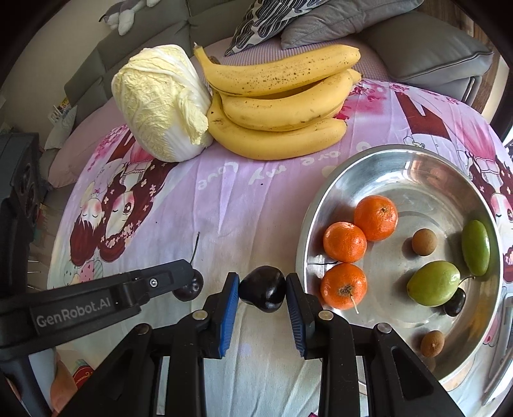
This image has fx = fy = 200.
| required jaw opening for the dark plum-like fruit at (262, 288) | 3cm |
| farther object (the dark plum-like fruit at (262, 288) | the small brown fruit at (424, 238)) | the small brown fruit |
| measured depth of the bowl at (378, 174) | 18cm |
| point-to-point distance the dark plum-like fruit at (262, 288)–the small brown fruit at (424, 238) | 15cm |
